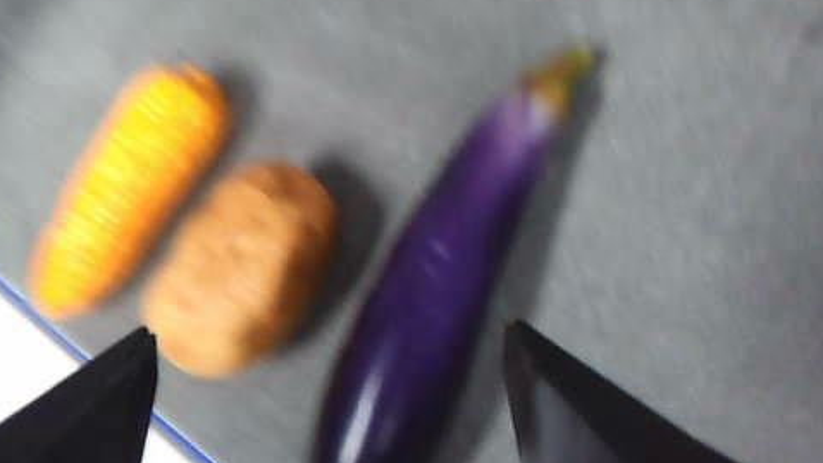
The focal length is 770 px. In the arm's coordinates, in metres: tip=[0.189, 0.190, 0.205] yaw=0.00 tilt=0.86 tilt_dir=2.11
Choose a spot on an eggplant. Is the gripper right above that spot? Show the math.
Eggplant: at (436, 290)
Spot straight below the gripper: (596, 403)
Offset right in the picture ≈ -0.043 m
Offset up in the picture ≈ 0.038 m
Picture right, in the arm's axes = (cos(yaw), sin(yaw)) = (cos(0.00), sin(0.00)) = (1.000, 0.000)
Picture up, in the arm's axes = (-sin(yaw), cos(yaw)) = (0.000, 1.000)
Move = offset right * picture right + offset up * picture up = -0.043 * (1.000, 0.000) + 0.038 * (0.000, 1.000) = (-0.043, 0.038) m
New position = tip + move = (0.189, 0.190) + (-0.043, 0.038) = (0.146, 0.228) m
Length of the move = sqrt((-0.043)^2 + 0.038^2) = 0.057 m
Lined up (within 0.02 m)? 0.057 >= 0.02, so no
